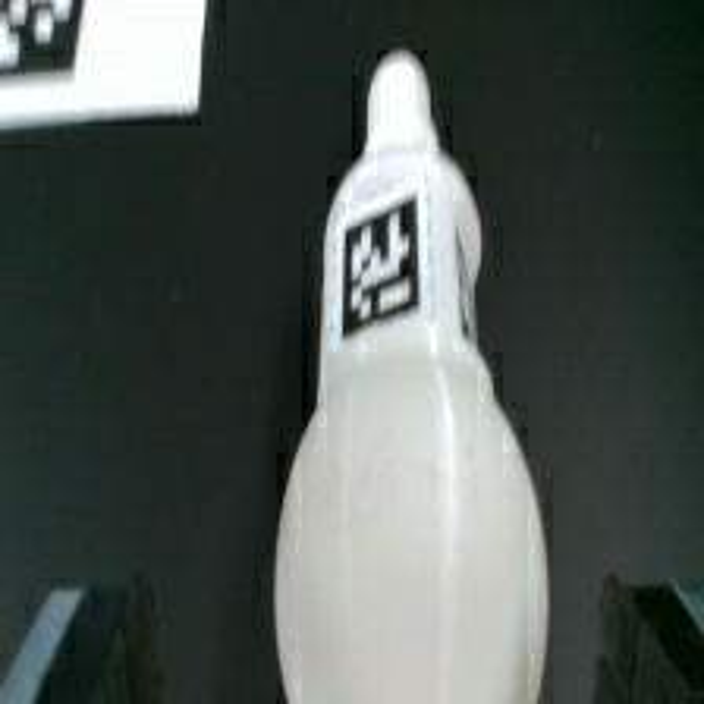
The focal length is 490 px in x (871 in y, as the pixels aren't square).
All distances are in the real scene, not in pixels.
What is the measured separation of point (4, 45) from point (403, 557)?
0.211 meters

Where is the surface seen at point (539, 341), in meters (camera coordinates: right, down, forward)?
(0.059, -0.001, 0.161)

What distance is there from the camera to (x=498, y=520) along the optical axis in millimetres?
93

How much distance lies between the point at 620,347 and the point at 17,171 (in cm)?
21.6

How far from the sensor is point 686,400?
0.505 feet

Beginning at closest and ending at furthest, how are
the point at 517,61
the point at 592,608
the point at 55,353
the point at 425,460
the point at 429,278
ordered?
the point at 425,460 → the point at 429,278 → the point at 592,608 → the point at 55,353 → the point at 517,61

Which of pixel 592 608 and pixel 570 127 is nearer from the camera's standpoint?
pixel 592 608

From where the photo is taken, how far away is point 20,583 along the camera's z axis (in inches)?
5.76

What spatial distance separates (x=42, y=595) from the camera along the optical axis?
0.476ft

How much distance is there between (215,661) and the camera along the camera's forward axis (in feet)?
0.454

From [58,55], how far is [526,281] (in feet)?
0.618

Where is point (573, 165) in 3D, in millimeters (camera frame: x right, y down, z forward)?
(77, -36, 178)

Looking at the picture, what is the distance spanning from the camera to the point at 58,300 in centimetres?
17.1

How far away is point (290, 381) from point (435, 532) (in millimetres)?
80

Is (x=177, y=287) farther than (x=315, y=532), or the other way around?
(x=177, y=287)

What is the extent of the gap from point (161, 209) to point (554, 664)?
152mm

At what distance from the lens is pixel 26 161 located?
0.614 feet

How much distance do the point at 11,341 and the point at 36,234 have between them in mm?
24

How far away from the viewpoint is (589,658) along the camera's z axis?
0.136 metres

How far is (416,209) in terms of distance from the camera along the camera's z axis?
0.123 metres

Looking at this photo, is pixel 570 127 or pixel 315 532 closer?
pixel 315 532

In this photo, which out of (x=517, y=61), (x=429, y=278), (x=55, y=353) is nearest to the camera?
(x=429, y=278)

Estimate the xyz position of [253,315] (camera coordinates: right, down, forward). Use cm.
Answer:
(-3.5, -0.6, 16.6)
